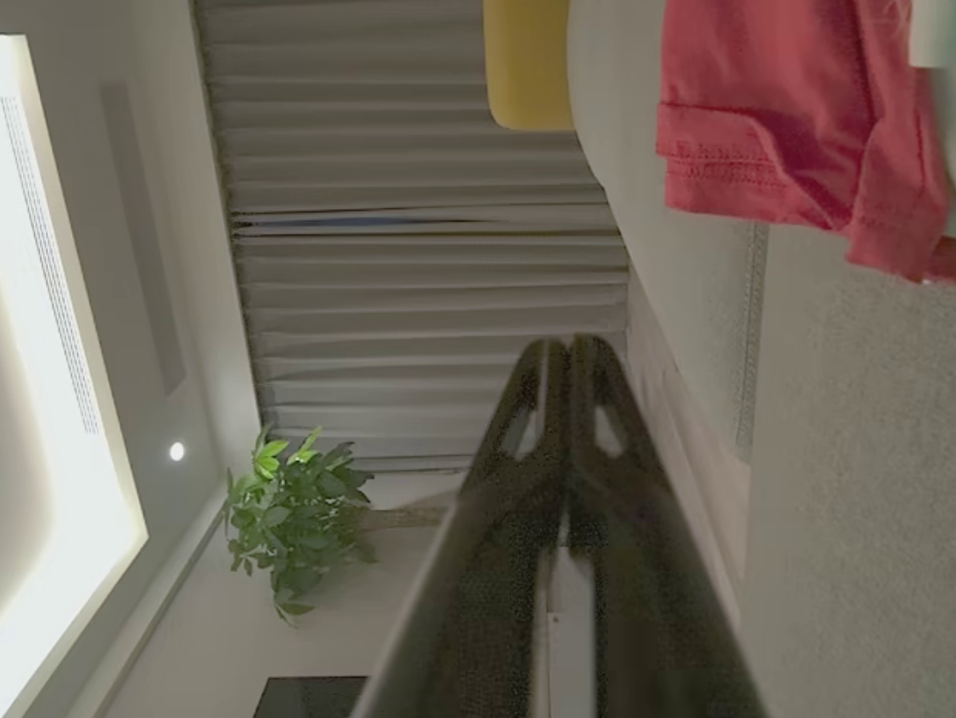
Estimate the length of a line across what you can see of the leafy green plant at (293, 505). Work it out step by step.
Real span ~ 65.8 cm
Edges: (254, 454), (340, 565)
Apparent span = sqrt((340 - 254)**2 + (565 - 454)**2) = 140 px
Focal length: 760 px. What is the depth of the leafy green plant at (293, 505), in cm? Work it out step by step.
Distance = focal length * real span / apparent span = 760 * 65.8 / 140 = 357.2 cm
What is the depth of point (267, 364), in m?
4.100
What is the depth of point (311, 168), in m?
3.750
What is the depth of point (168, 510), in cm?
372.4
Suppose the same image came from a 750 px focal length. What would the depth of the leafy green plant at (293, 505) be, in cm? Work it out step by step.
Distance = focal length * real span / apparent span = 750 * 65.8 / 140 = 352.5 cm
